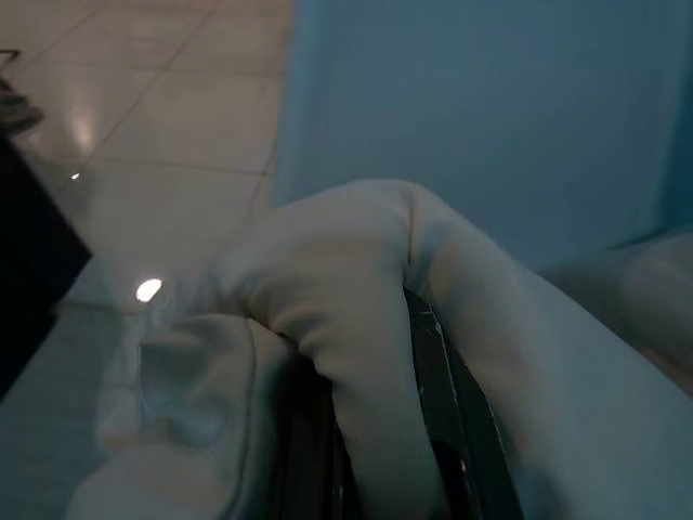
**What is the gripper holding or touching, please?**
Pale, soft fabric

**distance from camera to the cloth seen at (357, 313)?**
2.9 inches

**So how far away from us is pixel (321, 337) in this picture?**
2.8 inches

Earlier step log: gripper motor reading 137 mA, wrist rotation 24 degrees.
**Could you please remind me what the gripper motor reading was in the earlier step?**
The gripper motor reading was 137 mA.

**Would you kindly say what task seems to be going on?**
Handling a piece of fabric

**Which object lies further away from the lens, pixel (413, 34) or pixel (445, 222)?**
pixel (413, 34)

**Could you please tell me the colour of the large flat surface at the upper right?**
Blue

